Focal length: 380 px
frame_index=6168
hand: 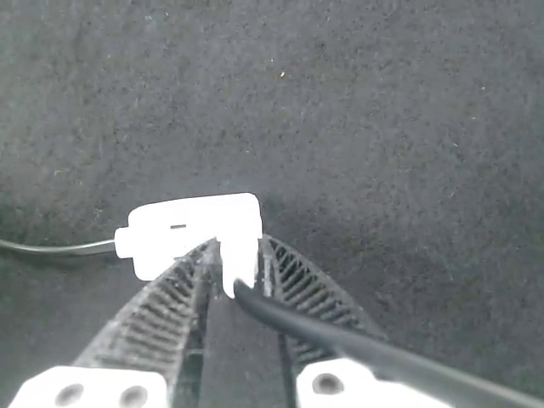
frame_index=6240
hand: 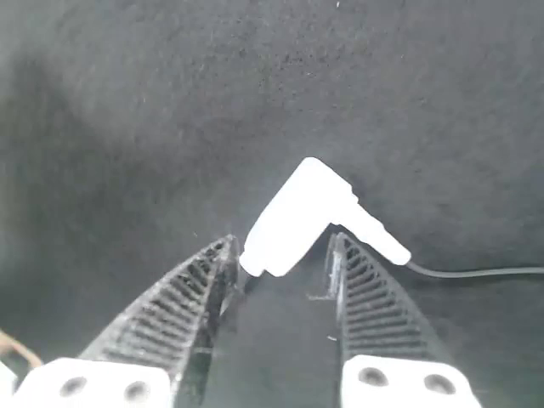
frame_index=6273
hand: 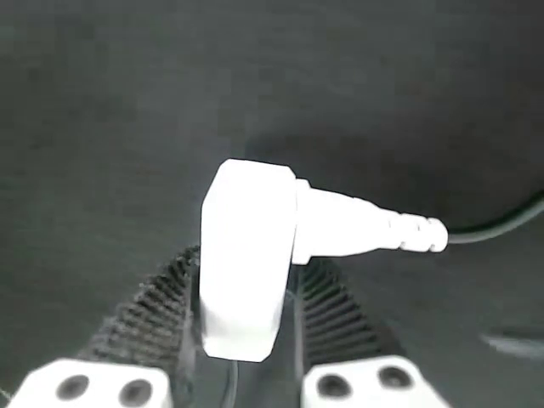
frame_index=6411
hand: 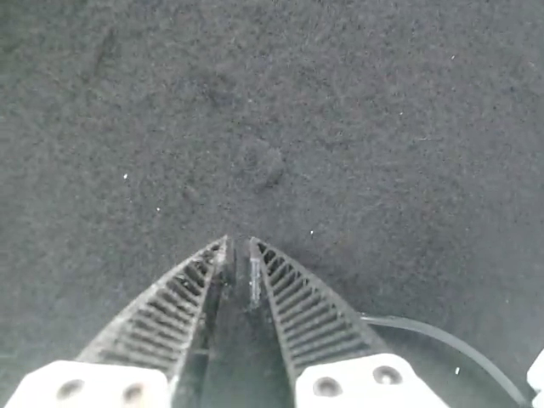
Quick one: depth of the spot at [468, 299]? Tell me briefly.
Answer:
It's 158 mm away.
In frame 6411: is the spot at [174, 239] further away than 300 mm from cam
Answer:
No
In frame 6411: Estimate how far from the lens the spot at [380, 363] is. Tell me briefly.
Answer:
80 mm from the camera.
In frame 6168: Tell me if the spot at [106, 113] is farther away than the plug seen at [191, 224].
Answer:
Yes
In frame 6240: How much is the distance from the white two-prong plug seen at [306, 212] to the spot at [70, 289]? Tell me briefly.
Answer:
That's roughly 124 mm.
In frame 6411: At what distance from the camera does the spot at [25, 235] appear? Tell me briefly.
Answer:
135 mm from the camera.
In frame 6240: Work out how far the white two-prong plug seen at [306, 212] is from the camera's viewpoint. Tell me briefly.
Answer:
Somewhere near 156 mm.
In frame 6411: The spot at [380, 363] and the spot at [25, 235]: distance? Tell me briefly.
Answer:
roughly 123 mm
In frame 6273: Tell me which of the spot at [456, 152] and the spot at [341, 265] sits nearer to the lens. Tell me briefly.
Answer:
That's the spot at [456, 152].
